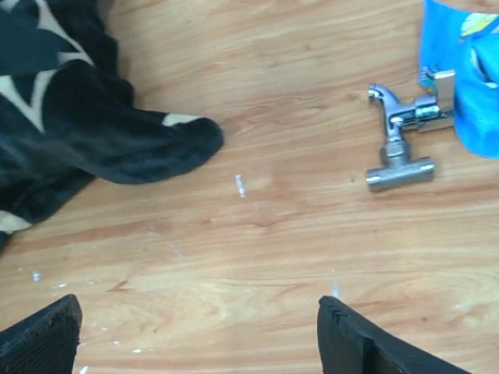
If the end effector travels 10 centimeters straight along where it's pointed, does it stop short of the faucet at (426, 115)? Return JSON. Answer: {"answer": true}
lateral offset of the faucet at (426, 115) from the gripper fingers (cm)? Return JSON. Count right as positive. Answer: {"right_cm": 17.6}
